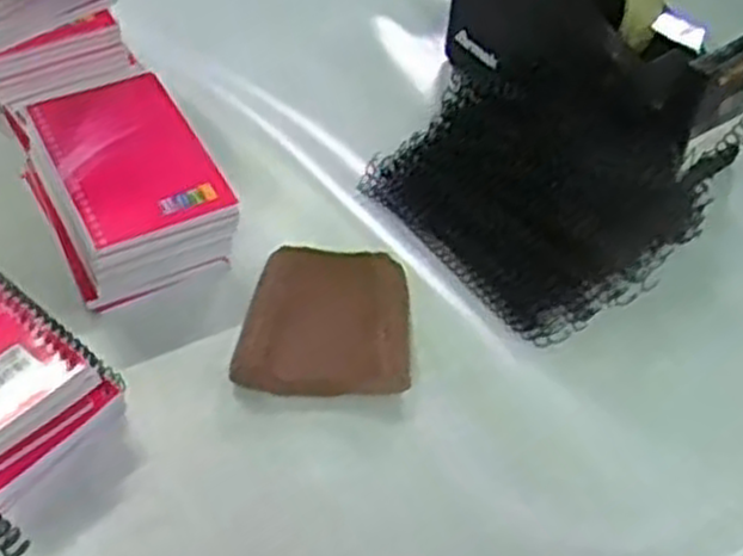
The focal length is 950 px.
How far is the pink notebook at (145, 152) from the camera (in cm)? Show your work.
Edges: (92, 89), (165, 232)
Actual size ~ 9.0 cm
Size in pixels = sqrt((165 - 92)**2 + (232 - 89)**2) = 161 px
Depth = focal length * actual size / size in pixels = 950 * 9.0 / 161 = 53.1 cm
